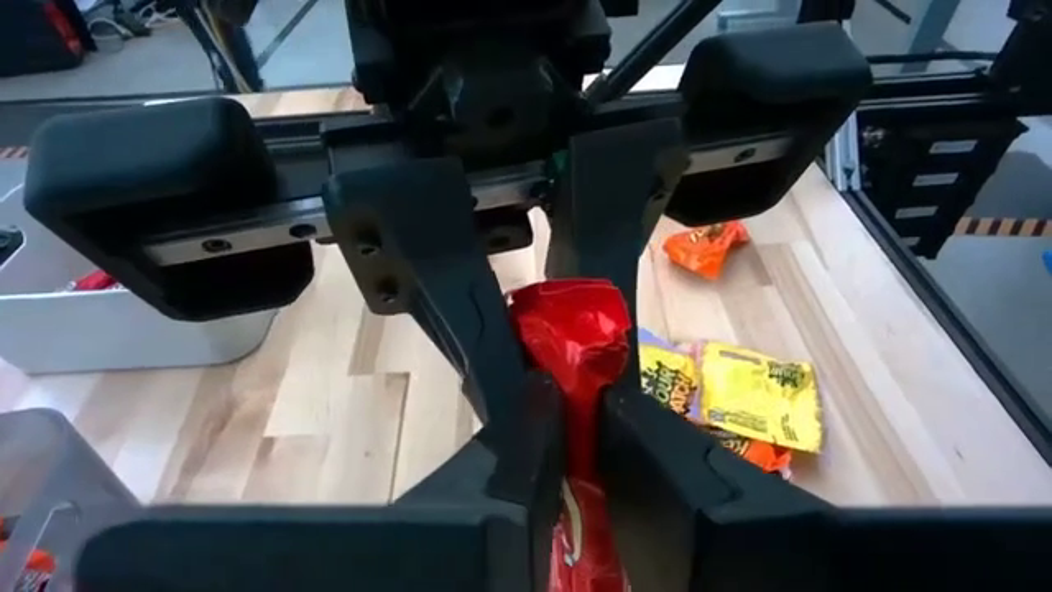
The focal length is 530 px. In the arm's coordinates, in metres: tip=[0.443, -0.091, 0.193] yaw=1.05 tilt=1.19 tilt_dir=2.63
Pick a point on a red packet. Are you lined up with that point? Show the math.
Red packet: pixel (571, 318)
Spot straight below the gripper: (579, 394)
Offset right in the picture ≈ -0.001 m
Offset up in the picture ≈ 0.006 m
Picture right, in the arm's axes = (cos(yaw), sin(yaw)) = (cos(1.05), sin(1.05)) = (0.498, 0.867)
Picture up, in the arm's axes = (-sin(yaw), cos(yaw)) = (-0.867, 0.498)
Move = offset right × picture right + offset up × picture up = -0.001 × (0.498, 0.867) + 0.006 × (-0.867, 0.498) = (-0.006, 0.002) m
Goal = tip + move = (0.443, -0.091) + (-0.006, 0.002) = (0.437, -0.089) m
Length of the move = √((-0.006)² + 0.002²) = 0.006 m
Lined up (within 0.02 m)? 0.006 < 0.02, so yes
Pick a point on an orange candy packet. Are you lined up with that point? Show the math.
Orange candy packet: pixel (696, 247)
Spot straight below the gripper: (579, 394)
Offset right in the picture ≈ 0.108 m
Offset up in the picture ≈ 0.253 m
Picture right, in the arm's axes = (cos(yaw), sin(yaw)) = (cos(1.05), sin(1.05)) = (0.498, 0.867)
Picture up, in the arm's axes = (-sin(yaw), cos(yaw)) = (-0.867, 0.498)
Move = offset right × picture right + offset up × picture up = 0.108 × (0.498, 0.867) + 0.253 × (-0.867, 0.498) = (-0.166, 0.220) m
Goal = tip + move = (0.443, -0.091) + (-0.166, 0.220) = (0.277, 0.129) m
Length of the move = √((-0.166)² + 0.220²) = 0.276 m
Lined up (within 0.02 m)? 0.276 ≥ 0.02, so no
